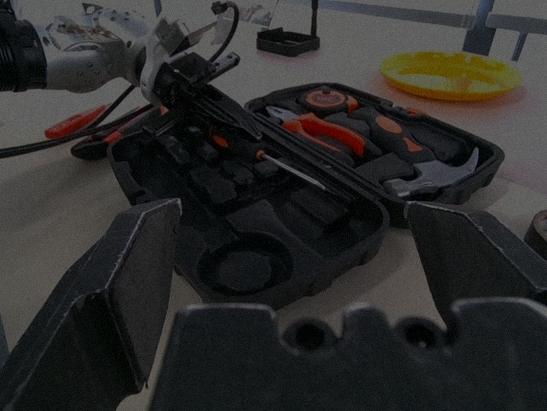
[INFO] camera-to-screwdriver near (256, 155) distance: 332 millimetres
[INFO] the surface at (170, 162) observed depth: 338 millimetres
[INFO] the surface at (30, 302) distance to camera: 234 millimetres
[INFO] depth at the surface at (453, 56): 590 millimetres
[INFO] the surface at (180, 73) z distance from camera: 323 millimetres
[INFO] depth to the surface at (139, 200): 269 millimetres
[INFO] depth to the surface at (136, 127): 406 millimetres
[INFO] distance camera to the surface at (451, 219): 82 millimetres
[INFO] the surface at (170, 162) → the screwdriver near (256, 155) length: 80 millimetres
